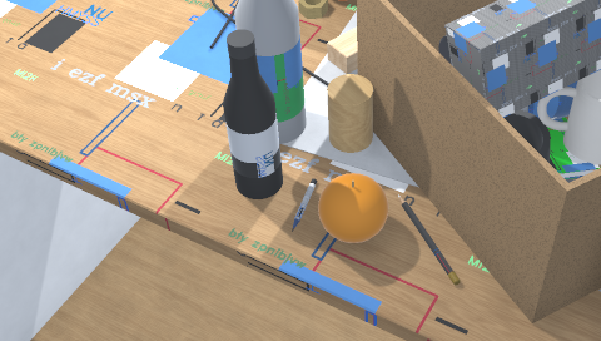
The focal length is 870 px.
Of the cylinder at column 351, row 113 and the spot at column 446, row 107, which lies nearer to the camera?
The spot at column 446, row 107
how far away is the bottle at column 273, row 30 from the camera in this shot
100.2 cm
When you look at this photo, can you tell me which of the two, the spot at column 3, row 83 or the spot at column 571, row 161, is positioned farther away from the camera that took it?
The spot at column 3, row 83
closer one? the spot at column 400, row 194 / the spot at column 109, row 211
The spot at column 400, row 194
